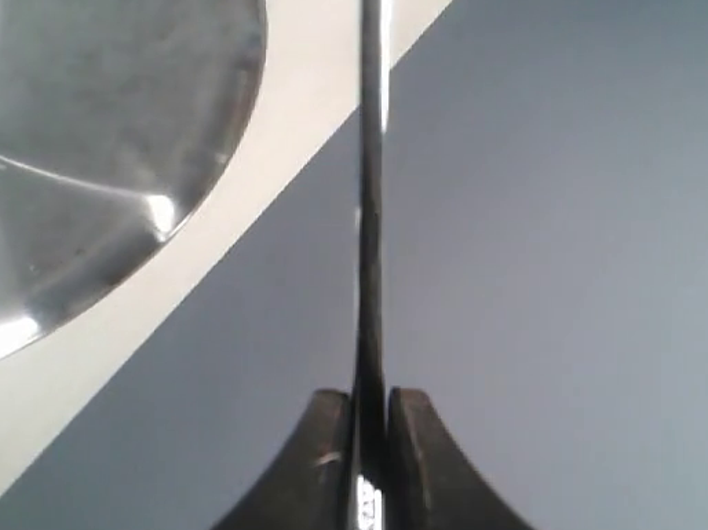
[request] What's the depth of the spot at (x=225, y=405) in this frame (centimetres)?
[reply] 51.3
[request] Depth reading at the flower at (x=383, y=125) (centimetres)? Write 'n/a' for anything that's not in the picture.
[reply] n/a
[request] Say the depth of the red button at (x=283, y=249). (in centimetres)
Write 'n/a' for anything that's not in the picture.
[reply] n/a
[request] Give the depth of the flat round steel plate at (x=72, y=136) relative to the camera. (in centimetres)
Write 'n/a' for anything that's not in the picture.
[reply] 28.4
